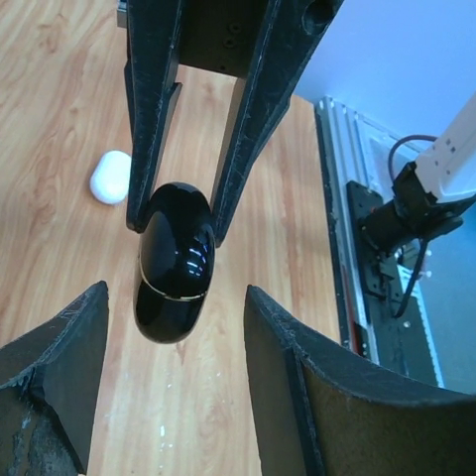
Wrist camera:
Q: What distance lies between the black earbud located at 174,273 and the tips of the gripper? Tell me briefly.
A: The distance from the fingertips to the black earbud located at 174,273 is 3 cm.
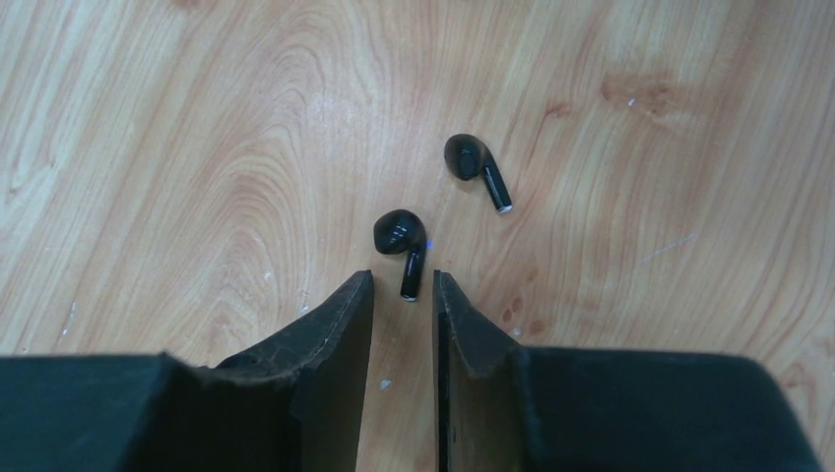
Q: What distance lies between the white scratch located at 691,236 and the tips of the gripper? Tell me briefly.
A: The distance from the fingertips to the white scratch located at 691,236 is 11 cm.
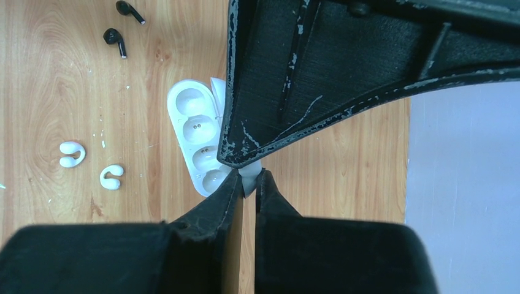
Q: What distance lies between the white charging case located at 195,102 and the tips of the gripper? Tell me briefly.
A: The distance from the fingertips to the white charging case located at 195,102 is 5 cm.
